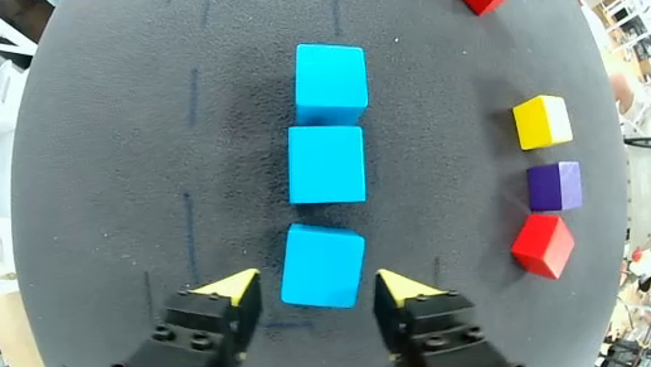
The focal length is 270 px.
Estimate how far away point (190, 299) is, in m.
0.07
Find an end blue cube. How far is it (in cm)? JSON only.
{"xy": [324, 264], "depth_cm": 9.9}
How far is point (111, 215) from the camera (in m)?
0.12
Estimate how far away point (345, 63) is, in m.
0.11
